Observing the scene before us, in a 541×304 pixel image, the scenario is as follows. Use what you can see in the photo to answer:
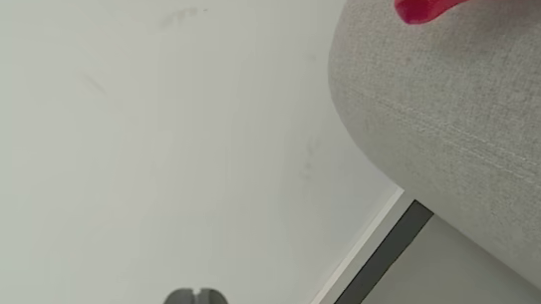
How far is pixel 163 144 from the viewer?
22.68 inches

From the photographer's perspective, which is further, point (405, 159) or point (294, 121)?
point (294, 121)

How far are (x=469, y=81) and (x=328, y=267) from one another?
46.2 cm

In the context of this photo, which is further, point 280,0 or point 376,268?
point 376,268

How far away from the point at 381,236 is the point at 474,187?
426 millimetres

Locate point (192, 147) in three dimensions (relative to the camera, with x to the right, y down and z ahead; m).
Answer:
(-0.094, -0.007, 0.587)

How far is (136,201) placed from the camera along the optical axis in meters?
0.585

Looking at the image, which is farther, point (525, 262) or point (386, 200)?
point (386, 200)

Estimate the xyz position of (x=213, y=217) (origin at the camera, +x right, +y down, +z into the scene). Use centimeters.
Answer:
(-7.4, 8.2, 62.0)

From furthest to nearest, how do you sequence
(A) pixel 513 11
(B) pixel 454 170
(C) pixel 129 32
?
(C) pixel 129 32 > (B) pixel 454 170 > (A) pixel 513 11

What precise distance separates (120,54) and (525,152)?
16.60 inches

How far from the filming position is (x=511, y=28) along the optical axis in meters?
0.255

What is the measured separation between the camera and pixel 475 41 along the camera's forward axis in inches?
10.86

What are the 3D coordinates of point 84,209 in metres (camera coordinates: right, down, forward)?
(-0.227, 0.066, 0.568)

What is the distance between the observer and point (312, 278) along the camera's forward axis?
0.689 meters

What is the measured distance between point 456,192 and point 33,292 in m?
0.521

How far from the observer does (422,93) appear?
311 mm

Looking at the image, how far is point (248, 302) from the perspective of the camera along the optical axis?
67.1cm

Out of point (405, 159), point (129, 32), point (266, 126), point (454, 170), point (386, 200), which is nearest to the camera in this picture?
point (454, 170)

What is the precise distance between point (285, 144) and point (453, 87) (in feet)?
1.128

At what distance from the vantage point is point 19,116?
0.522 metres

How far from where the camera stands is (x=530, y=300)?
0.539m

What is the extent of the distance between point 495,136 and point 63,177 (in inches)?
18.10
